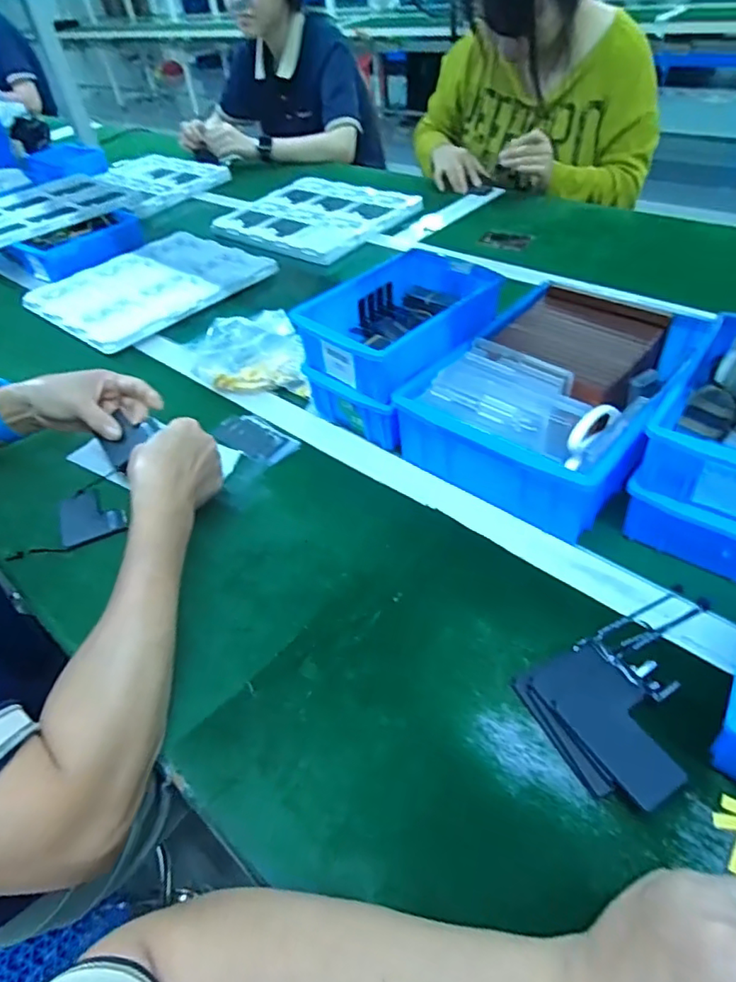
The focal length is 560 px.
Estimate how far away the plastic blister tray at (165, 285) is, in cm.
91.6
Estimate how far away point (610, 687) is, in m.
0.36
